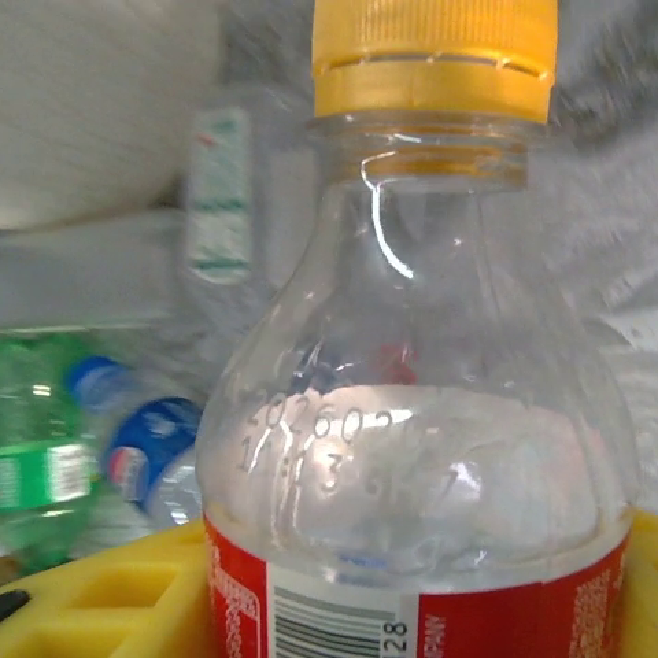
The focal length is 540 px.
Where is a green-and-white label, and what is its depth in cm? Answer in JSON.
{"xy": [221, 213], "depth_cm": 23.6}
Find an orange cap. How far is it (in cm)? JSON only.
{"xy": [437, 55], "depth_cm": 6.1}
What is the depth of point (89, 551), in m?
0.342
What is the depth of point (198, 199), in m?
0.241
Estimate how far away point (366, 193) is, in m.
0.070
